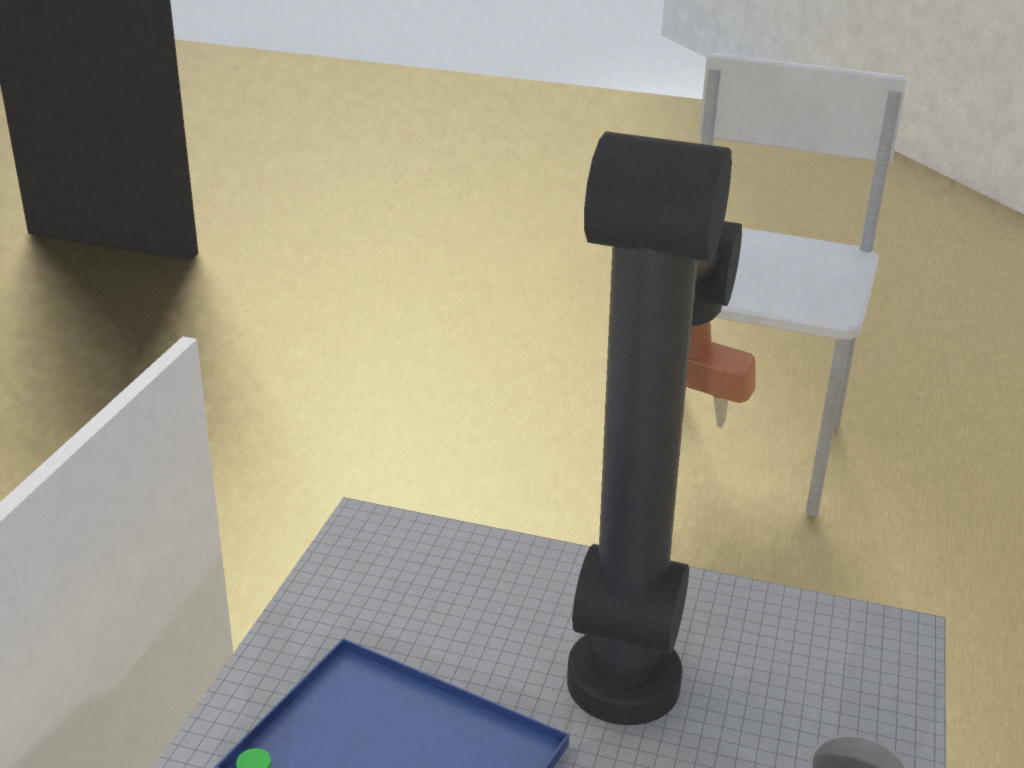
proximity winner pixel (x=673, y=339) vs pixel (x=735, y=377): pixel (x=673, y=339)
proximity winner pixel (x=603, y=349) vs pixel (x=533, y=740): pixel (x=533, y=740)
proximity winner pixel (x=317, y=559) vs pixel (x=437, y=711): pixel (x=437, y=711)
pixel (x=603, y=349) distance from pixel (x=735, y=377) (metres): 1.88
